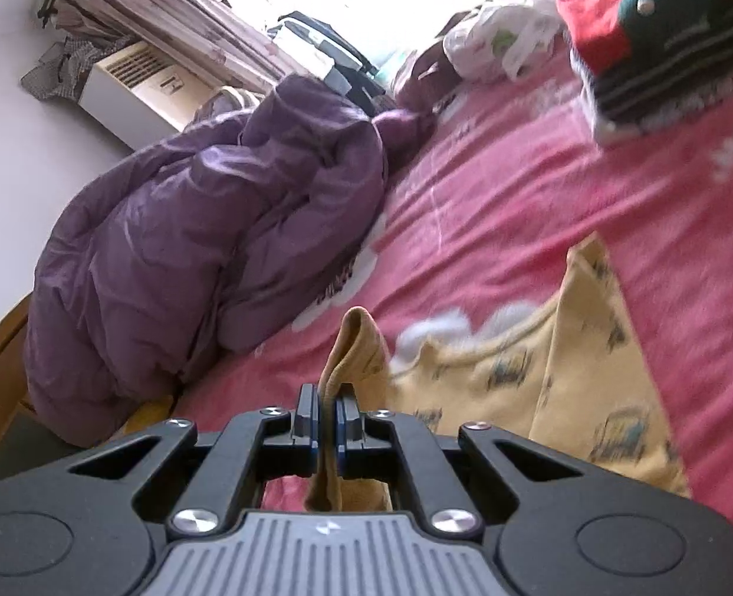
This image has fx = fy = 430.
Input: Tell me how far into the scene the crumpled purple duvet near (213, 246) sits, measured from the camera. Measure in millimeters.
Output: 689 mm
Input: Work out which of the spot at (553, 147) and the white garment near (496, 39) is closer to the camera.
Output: the spot at (553, 147)
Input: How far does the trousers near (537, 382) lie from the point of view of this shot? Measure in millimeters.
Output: 259 mm
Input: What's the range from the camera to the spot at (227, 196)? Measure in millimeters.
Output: 677 mm
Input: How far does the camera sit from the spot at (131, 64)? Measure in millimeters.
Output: 1733 mm
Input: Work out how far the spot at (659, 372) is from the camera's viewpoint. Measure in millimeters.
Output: 196 mm
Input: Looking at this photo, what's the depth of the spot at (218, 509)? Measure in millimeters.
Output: 59 mm
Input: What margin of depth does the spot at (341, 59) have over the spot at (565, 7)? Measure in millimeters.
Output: 2229 mm
